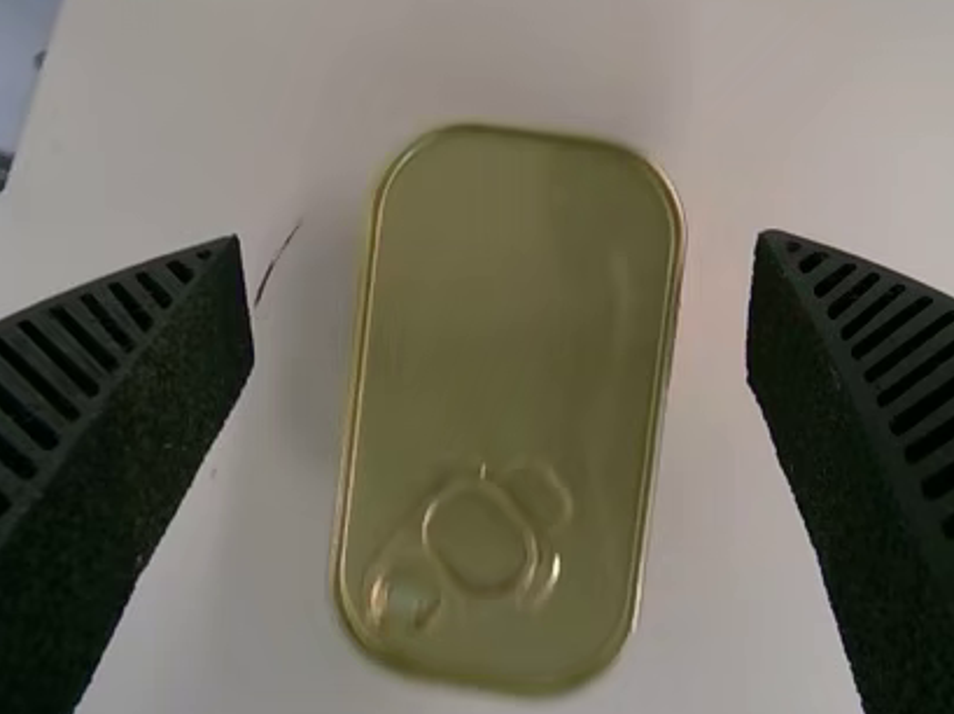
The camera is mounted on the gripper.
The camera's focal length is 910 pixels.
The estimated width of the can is 7 cm.
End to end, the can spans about 13 cm.
